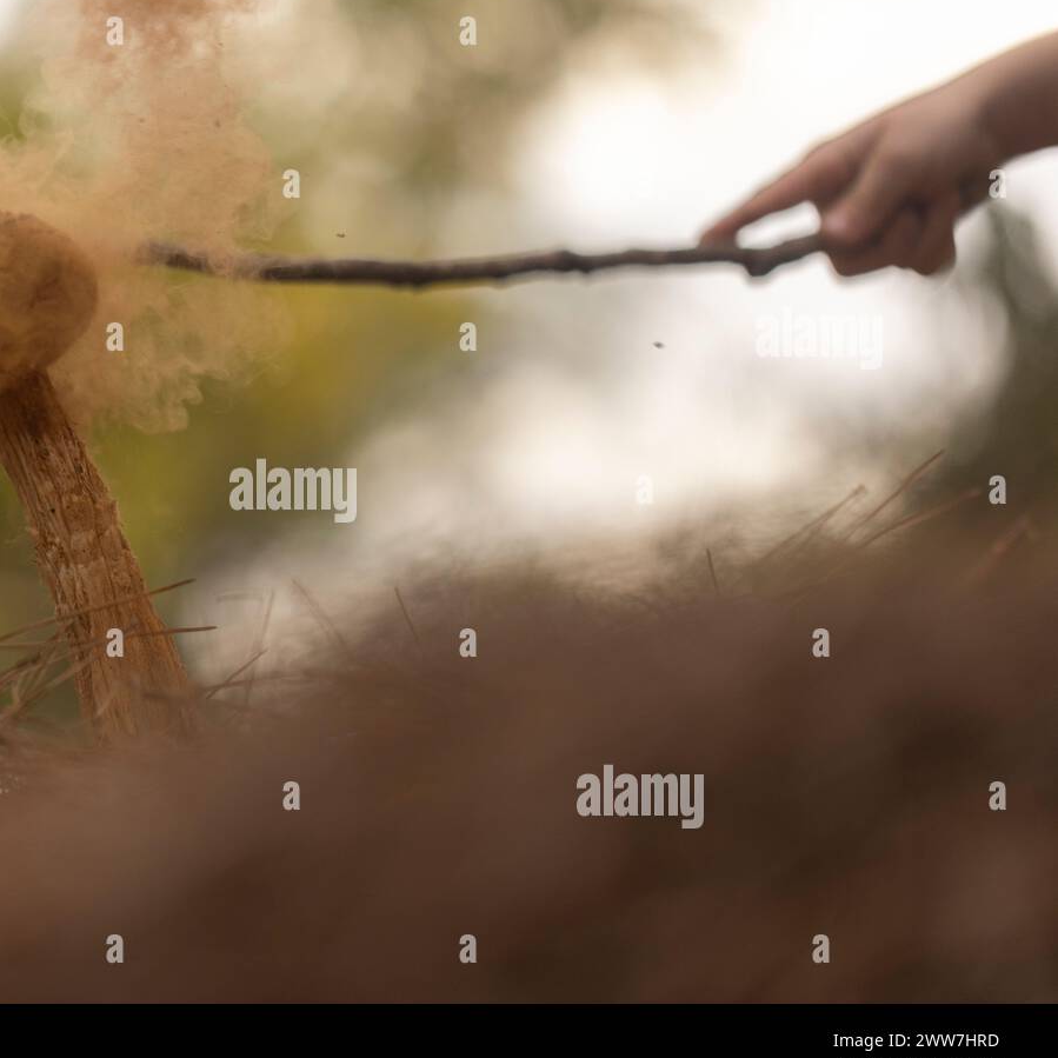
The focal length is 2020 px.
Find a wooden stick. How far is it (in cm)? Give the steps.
Pixel: (466, 267)
Edge pixels: (145, 263), (819, 244)
Apparent size = sqrt((819 - 145)^2 + (263 - 244)^2) = 674 px
Actual size ≈ 22.3 cm
Depth = focal length * actual size / apparent size = 2020 * 22.3 / 674 = 66.8 cm
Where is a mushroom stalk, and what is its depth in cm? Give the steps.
Pixel: (90, 569)
Edge pixels: (17, 385), (154, 733)
Apparent size = sqrt((154 - 17)^2 + (733 - 385)^2) = 374 px
Actual size ≈ 12.9 cm
Depth = focal length * actual size / apparent size = 2020 * 12.9 / 374 = 69.7 cm
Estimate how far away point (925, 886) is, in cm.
48.2
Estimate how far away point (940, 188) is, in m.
0.76
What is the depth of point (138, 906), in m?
0.49
